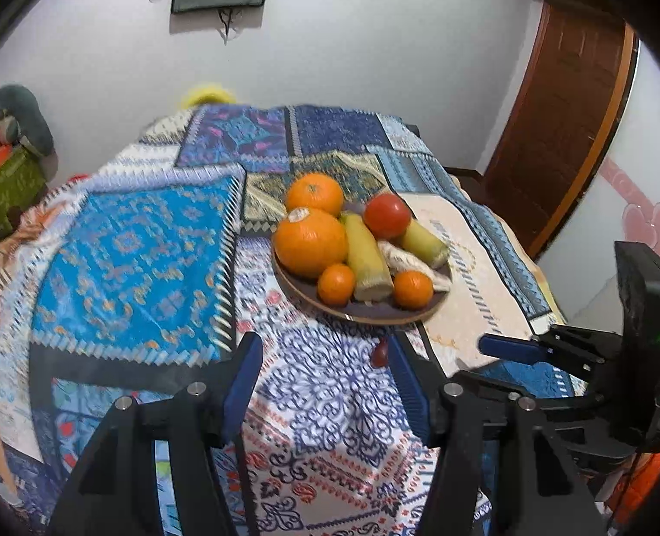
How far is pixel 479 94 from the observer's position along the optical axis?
54.02 inches

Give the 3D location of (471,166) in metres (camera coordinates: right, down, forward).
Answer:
(1.232, -0.884, 1.950)

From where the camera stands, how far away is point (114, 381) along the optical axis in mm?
148

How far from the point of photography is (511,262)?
34.2cm

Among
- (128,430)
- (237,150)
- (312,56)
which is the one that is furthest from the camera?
(312,56)

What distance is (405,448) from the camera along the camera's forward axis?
15.9cm

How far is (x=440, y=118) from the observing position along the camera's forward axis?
4.833 feet

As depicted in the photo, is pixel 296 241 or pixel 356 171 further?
pixel 356 171

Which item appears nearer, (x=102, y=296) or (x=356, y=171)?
(x=102, y=296)

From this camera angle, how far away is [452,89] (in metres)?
1.303

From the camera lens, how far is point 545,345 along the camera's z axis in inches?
5.59

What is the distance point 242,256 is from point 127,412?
21.6cm

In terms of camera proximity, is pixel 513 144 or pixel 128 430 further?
pixel 513 144

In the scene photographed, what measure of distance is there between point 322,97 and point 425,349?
52.82 inches

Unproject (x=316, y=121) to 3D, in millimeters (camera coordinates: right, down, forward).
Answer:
(-29, -321, 519)

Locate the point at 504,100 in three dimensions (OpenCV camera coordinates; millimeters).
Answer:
(1399, -1337, 1457)

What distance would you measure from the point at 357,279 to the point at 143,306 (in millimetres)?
195

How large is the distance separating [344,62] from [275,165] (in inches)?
42.37

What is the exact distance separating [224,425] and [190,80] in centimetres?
132.3

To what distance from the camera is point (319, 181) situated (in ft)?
0.896

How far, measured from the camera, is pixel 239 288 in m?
0.229

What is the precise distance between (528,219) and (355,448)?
6.814 feet

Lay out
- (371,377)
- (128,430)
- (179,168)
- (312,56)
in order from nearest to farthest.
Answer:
(128,430) < (371,377) < (179,168) < (312,56)
